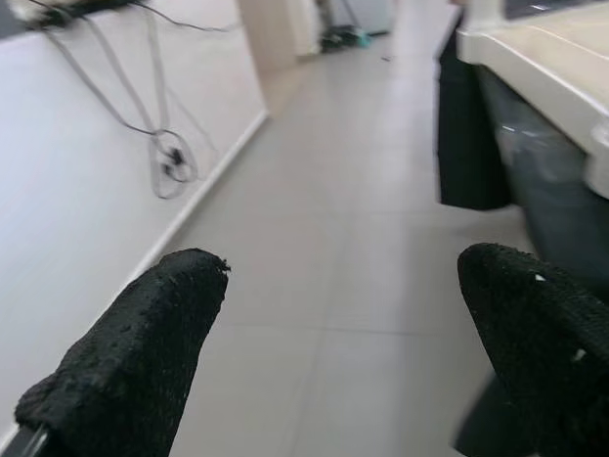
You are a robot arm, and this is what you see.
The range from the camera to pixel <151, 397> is 7 cm.
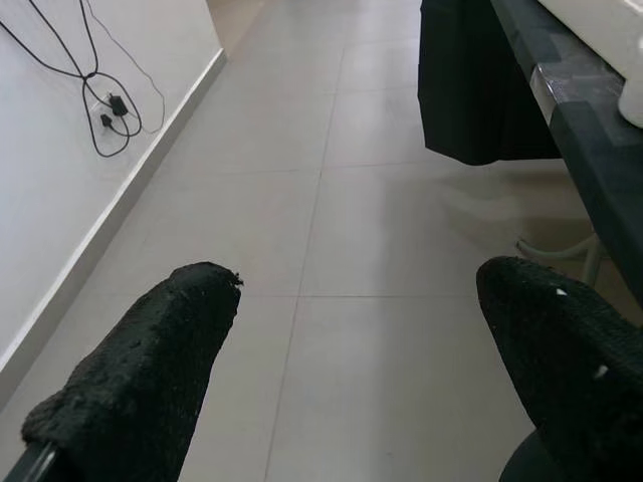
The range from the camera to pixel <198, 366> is 8 cm.
